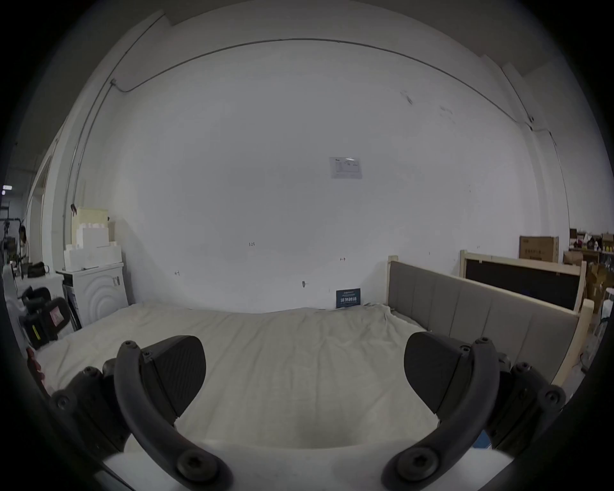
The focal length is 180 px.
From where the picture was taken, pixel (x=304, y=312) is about 44.4 inches away.
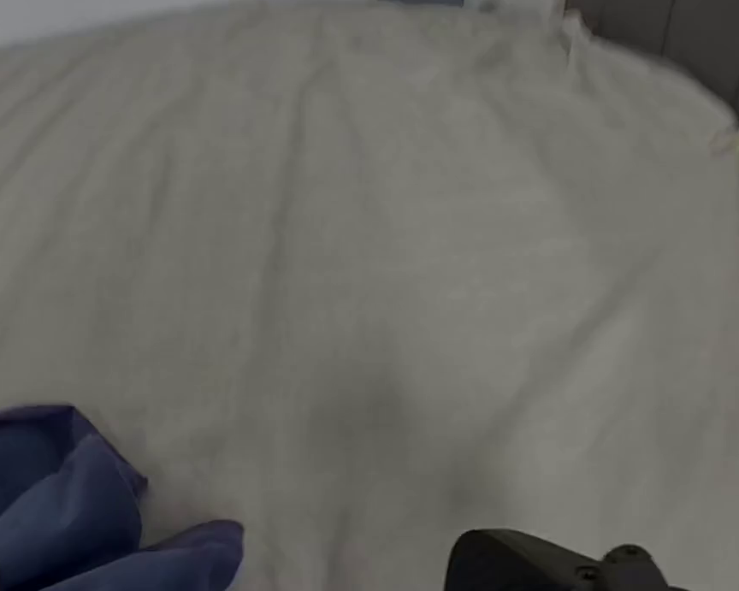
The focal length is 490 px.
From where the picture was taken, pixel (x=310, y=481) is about 7.5 inches away.
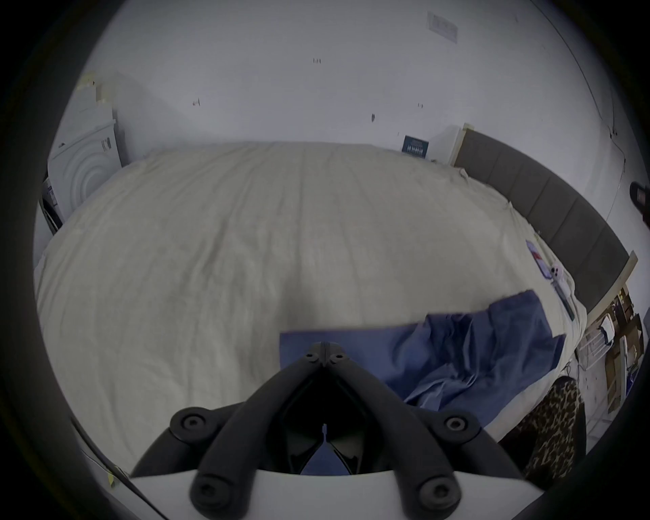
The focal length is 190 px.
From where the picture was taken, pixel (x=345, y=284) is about 9.4 inches away.
